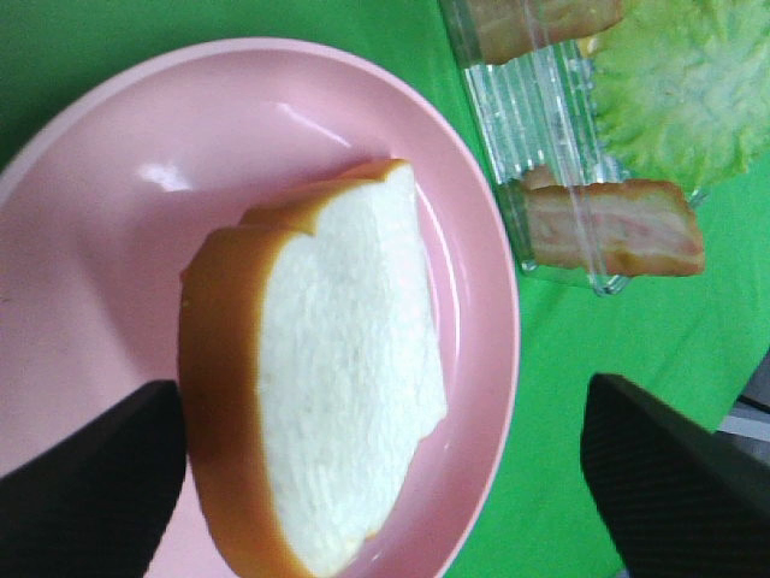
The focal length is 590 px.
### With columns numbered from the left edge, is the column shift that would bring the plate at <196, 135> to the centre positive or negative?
positive

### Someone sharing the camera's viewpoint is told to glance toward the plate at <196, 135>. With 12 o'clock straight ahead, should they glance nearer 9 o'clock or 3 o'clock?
9 o'clock

